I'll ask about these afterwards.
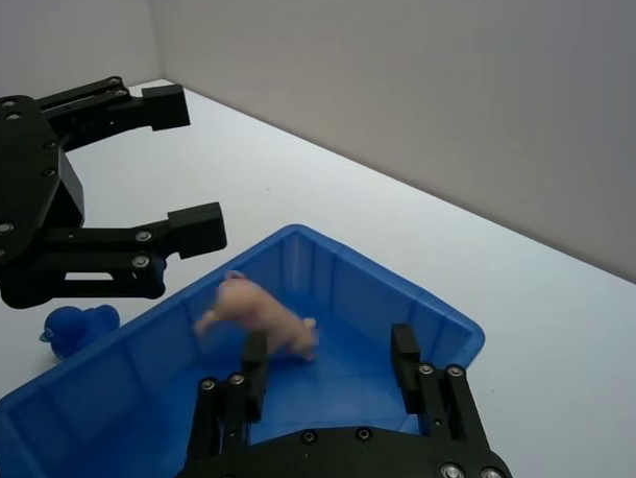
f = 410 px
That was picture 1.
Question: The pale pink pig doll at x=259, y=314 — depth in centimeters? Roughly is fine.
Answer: 28 cm

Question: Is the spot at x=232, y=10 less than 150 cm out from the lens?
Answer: yes

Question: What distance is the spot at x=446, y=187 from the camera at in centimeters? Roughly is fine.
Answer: 53 cm

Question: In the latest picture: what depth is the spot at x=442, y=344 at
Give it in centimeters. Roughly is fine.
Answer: 29 cm

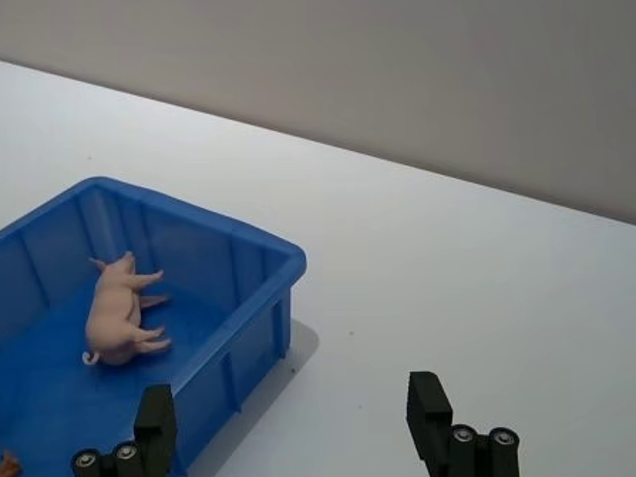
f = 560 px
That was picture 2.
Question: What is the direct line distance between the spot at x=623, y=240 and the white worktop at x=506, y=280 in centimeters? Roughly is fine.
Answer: 11 cm

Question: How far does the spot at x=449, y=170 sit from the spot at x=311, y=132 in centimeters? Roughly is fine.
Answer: 15 cm

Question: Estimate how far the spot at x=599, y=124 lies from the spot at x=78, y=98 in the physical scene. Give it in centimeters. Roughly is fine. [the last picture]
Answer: 56 cm

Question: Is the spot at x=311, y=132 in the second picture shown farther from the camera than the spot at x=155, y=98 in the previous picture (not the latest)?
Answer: yes

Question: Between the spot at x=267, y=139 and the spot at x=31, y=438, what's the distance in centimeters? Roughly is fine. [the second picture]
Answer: 37 cm

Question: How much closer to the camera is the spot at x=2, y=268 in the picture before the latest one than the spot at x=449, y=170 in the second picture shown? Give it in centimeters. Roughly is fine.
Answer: 41 cm

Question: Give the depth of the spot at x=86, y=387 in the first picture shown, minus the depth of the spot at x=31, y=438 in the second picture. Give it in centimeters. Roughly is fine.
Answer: -5 cm

